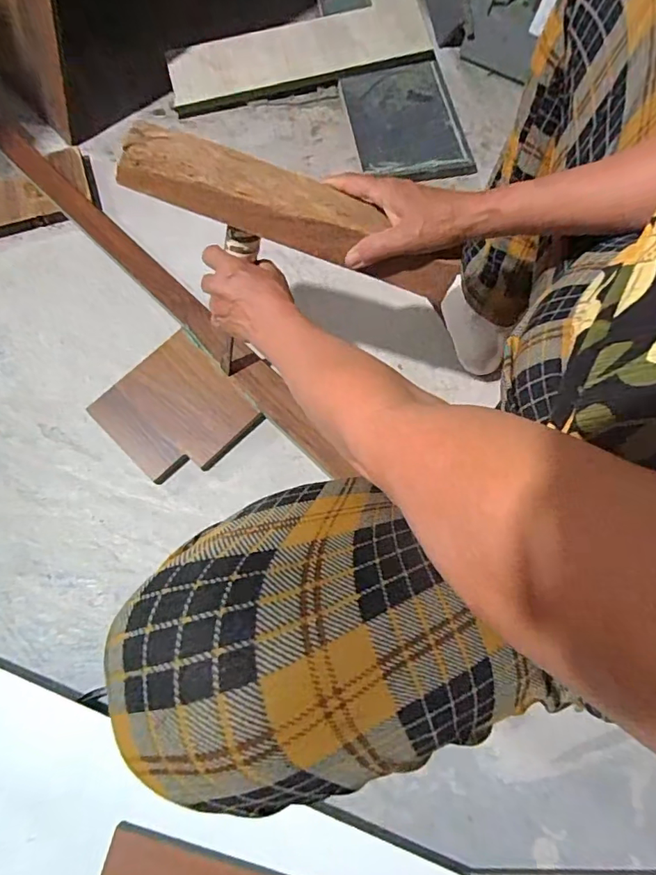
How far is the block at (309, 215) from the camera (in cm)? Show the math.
Edges: (122, 147), (455, 273)
Actual size ≈ 31.9 cm
Size in pixels = √((455 − 122)² + (273 − 147)²) = 356 px
Focal length ≈ 500 px
Depth = focal length × actual size / size in pixels = 500 × 31.9 / 356 = 44.8 cm
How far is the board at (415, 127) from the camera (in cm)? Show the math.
Edges: (396, 66), (427, 181)
Actual size ≈ 20.0 cm
Size in pixels = √((427 − 396)² + (181 − 66)²) = 119 px
Depth = focal length × actual size / size in pixels = 500 × 20.0 / 119 = 84.0 cm
